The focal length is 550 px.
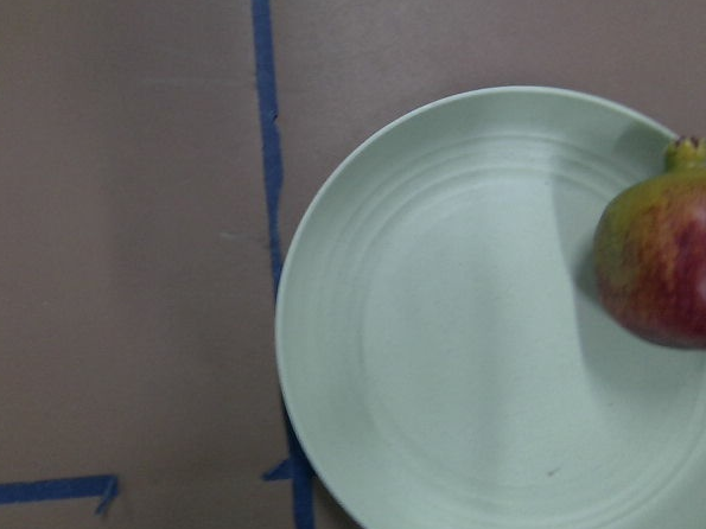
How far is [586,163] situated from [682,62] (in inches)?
3.24

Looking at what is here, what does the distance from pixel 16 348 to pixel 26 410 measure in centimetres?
3.2

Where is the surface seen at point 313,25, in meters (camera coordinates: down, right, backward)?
(-0.128, -0.021, -0.294)

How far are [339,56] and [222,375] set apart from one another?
17.7cm

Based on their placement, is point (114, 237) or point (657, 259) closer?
point (657, 259)

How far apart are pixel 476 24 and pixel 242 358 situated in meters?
0.213

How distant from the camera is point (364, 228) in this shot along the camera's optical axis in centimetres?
26.6

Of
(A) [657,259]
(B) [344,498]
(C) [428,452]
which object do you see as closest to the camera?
(A) [657,259]

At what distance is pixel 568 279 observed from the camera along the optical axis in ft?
0.889

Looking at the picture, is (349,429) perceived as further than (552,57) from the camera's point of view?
No

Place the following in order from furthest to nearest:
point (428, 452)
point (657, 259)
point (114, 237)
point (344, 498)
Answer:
point (114, 237) → point (428, 452) → point (344, 498) → point (657, 259)

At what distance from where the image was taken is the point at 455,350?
0.877 ft

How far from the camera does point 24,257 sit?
28.1 cm

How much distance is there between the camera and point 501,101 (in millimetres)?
262

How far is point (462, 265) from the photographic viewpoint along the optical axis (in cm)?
27.2

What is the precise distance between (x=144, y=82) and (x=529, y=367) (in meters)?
0.247

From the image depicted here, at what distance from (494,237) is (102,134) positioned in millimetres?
210

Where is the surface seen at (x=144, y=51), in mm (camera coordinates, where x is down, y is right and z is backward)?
(-114, -112, -294)

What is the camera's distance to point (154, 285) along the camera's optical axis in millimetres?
279

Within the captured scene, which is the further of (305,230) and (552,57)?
(552,57)

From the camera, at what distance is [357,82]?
0.290 meters

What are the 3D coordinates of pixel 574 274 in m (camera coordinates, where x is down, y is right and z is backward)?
(0.005, 0.109, -0.271)

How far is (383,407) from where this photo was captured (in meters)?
0.263
